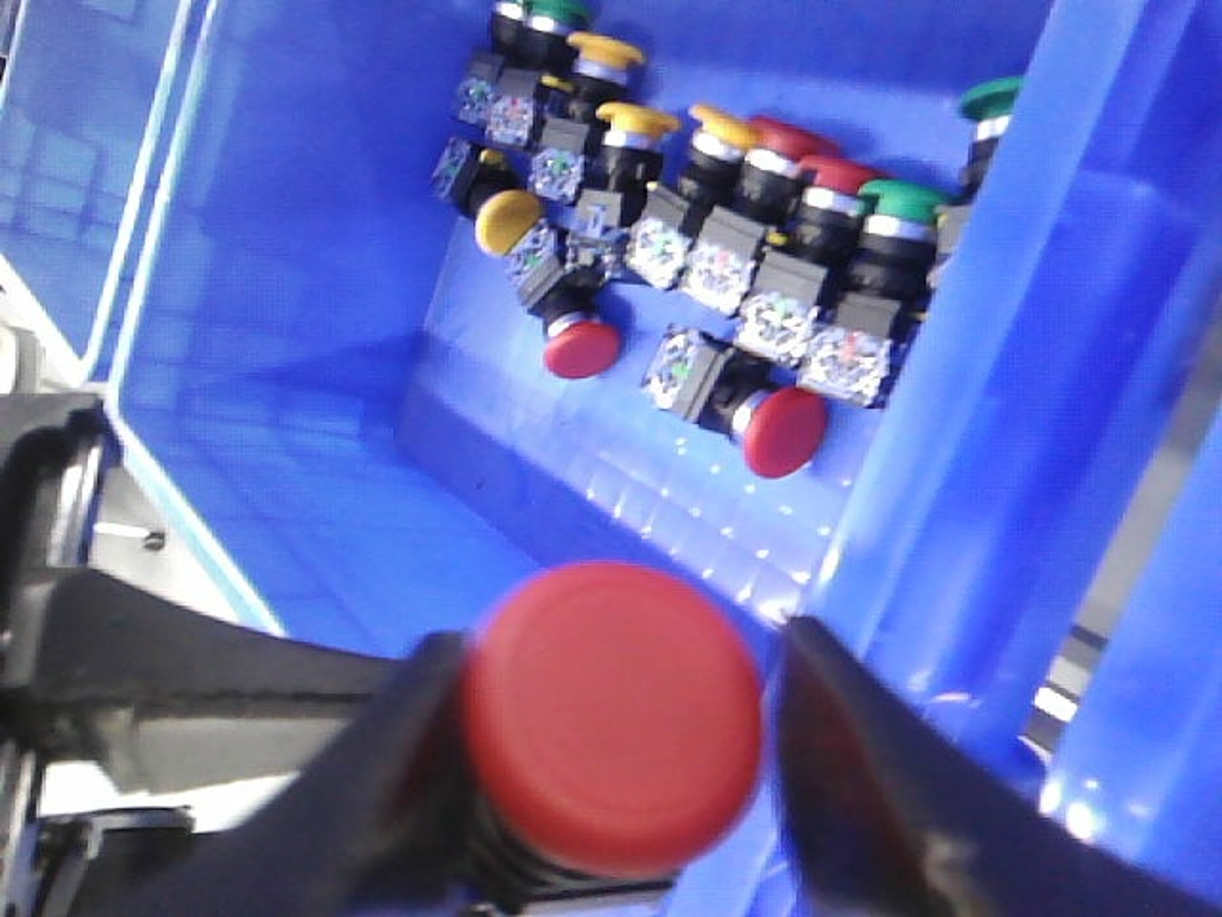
farther from lens, the yellow button located at (506, 218) or the red button located at (608, 686) - the yellow button
the yellow button located at (506, 218) - width - 2.5 centimeters
the yellow button located at (506, 218) major axis length - 3.6 centimeters
the red button located at (608, 686) breadth - 3.1 centimeters
